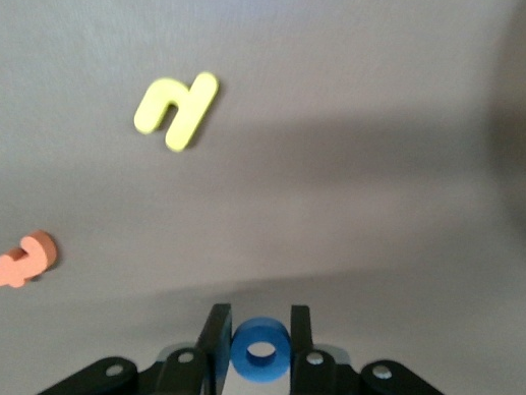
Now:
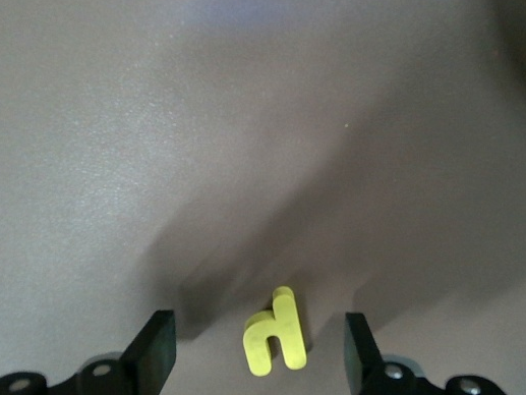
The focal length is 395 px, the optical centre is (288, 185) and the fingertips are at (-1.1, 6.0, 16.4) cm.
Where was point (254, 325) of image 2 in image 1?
[167, 81]
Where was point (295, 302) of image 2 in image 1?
[215, 91]
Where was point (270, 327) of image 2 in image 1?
[178, 95]
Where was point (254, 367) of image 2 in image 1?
[139, 118]
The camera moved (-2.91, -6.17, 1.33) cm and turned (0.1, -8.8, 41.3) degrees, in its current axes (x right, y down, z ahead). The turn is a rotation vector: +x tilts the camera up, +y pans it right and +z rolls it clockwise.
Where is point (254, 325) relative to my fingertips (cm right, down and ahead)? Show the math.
Match in image 1: (167, 81)
Lens distortion: small
Corrected for the turn = (167, 81) rotated by (-0.1, 8.8, -41.3) degrees = (190, 167)
Disparity in y = 167 - 325 = -158 px
Pixels from centre = 167 - 185 = -18 px
Depth = (focal length * move down - pixels from centre * move ahead) / disparity = (395 * (-6.17) - (-18) * 1.33) / (-158) = (-2437.15 - (-23.94)) / (-158) = -2413.21 / (-158) = 15.3 cm
Right of the camera = (x - centre x) * depth / focal length = (254 - 288) * 15.3 / 395 = -1.3 cm
Down from the camera = (y - centre y) * depth / focal length = (325 - 185) * 15.3 / 395 = 5.4 cm
From the fingertips = (right, down, depth) - fingertips = (-1.3, 5.4, 15.3) - (-1.1, 6.0, 16.4) = (-0.2, -0.6, -1.1) cm
Would the fingertips close on that exact spot? yes
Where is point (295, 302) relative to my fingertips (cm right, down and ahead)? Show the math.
Match in image 1: (215, 91)
Lens distortion: small
Corrected for the turn = (215, 91) rotated by (-0.1, 8.8, -41.3) degrees = (229, 143)
Disparity in y = 143 - 302 = -159 px
Pixels from centre = 143 - 185 = -42 px
Depth = (focal length * move down - pixels from centre * move ahead) / disparity = (395 * (-6.17) - (-42) * 1.33) / (-159) = (-2437.15 - (-55.86)) / (-159) = -2381.29 / (-159) = 15.0 cm
Right of the camera = (x - centre x) * depth / focal length = (295 - 288) * 15.0 / 395 = 0.3 cm
Down from the camera = (y - centre y) * depth / focal length = (302 - 185) * 15.0 / 395 = 4.4 cm
From the fingertips = (right, down, depth) - fingertips = (0.3, 4.4, 15.0) - (-1.1, 6.0, 16.4) = (1.4, -1.6, -1.4) cm
Would the fingertips close on that exact spot? maybe
